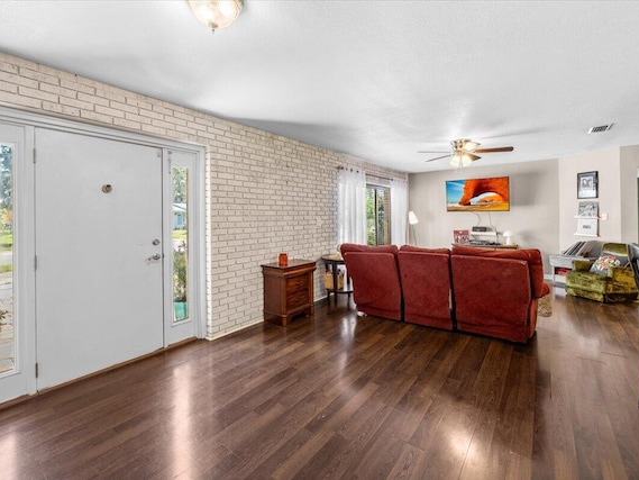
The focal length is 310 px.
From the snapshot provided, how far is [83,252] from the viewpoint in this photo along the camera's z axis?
2.58 meters

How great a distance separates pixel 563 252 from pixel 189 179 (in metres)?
6.43

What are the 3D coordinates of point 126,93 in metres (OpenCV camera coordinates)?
(-1.70, -1.28, 2.72)

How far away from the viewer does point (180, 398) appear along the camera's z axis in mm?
2279

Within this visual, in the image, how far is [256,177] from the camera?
12.7 feet

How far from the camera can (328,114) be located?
131 inches

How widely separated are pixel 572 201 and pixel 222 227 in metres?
6.15

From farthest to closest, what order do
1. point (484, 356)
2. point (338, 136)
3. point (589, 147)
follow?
point (589, 147) > point (338, 136) > point (484, 356)

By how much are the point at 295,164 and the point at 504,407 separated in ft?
11.8

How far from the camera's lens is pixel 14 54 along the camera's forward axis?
84.1 inches

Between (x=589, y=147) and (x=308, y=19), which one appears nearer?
(x=308, y=19)

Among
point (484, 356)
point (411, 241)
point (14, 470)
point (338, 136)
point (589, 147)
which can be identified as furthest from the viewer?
point (411, 241)

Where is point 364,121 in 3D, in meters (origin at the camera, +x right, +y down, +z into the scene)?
(0.52, -1.37, 3.58)

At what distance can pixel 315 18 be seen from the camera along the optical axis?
1.75 m

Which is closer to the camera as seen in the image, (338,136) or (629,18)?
(629,18)

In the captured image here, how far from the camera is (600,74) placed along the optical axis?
2.42 metres

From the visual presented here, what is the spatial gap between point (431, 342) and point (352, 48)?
2.78 meters

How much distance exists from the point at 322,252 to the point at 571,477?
383 cm

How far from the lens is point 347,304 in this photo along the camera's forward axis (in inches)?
184

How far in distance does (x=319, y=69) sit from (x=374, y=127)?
160cm

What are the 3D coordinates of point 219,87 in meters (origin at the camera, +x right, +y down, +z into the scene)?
(-0.86, -1.31, 2.65)

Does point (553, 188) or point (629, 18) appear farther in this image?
point (553, 188)

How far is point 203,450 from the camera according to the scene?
1.75 metres
